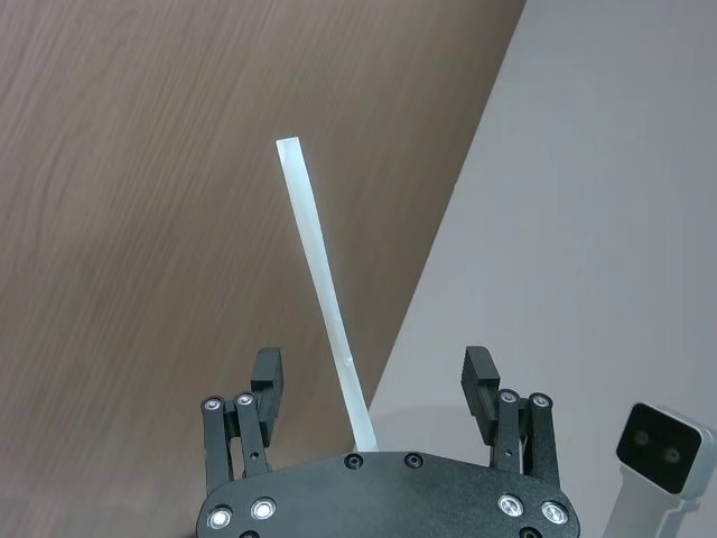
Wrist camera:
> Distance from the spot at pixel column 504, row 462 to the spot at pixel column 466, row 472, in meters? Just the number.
0.017
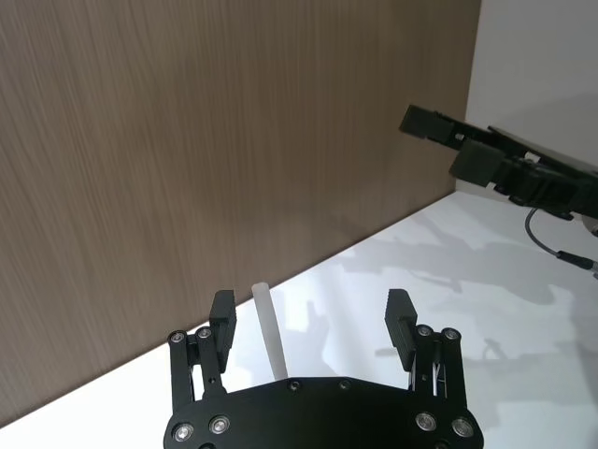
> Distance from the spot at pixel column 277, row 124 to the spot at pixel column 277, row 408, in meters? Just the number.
0.386
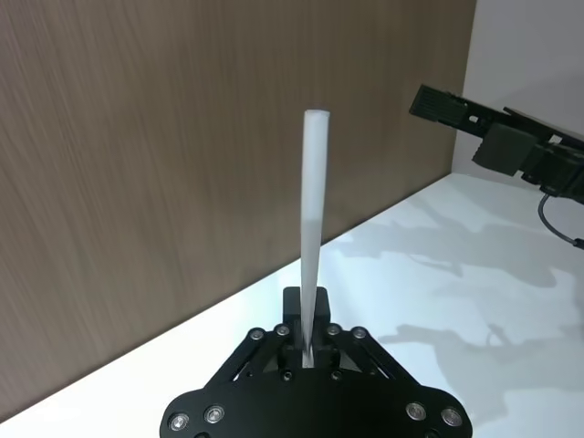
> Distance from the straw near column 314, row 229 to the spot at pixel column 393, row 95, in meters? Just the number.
0.512
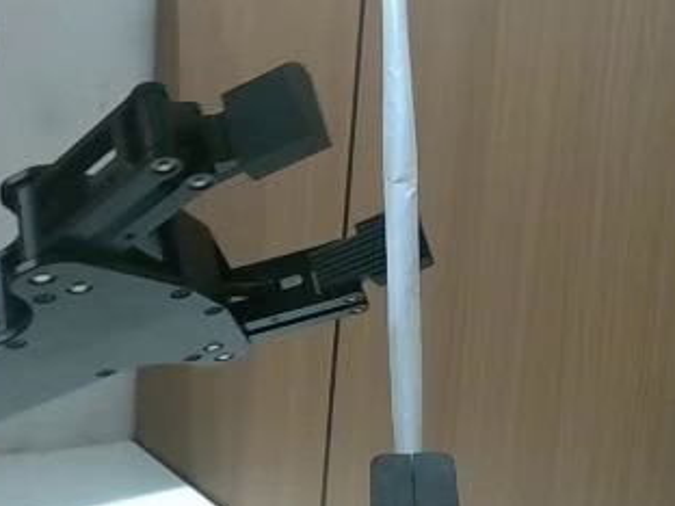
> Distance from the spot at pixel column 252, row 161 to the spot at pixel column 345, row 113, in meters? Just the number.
0.465
